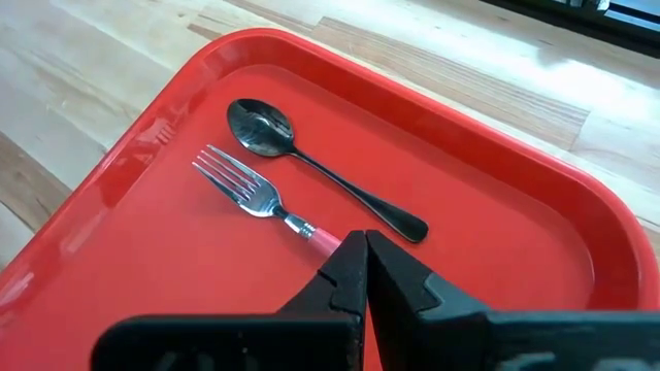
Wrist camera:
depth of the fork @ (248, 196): 25 cm
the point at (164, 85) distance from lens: 31 cm
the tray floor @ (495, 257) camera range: 22 cm
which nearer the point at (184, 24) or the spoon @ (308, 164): the spoon @ (308, 164)
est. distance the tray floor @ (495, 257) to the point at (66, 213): 30 cm
